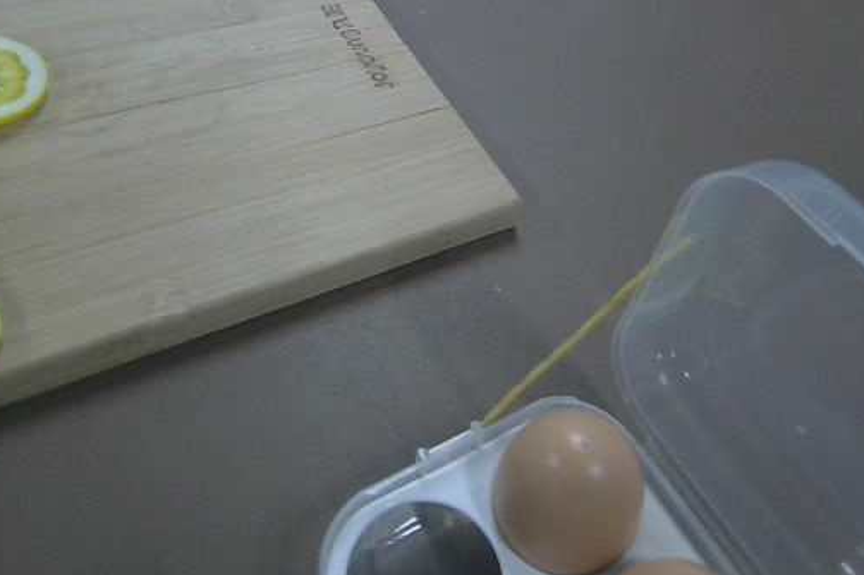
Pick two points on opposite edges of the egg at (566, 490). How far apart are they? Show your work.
Real size ≈ 4.0 cm
Edge pixels: (502, 458), (637, 526)
Apparent size = √((637 − 502)² + (526 − 458)²) = 151 px
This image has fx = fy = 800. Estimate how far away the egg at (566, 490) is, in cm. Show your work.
Depth = focal length × real size / apparent size = 800 × 4.0 / 151 = 21.2 cm
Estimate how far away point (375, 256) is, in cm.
30.8
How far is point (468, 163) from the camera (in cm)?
34.4
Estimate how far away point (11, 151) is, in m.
0.314
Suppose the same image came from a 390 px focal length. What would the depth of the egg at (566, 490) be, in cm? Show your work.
Depth = focal length × real size / apparent size = 390 × 4.0 / 151 = 10.3 cm
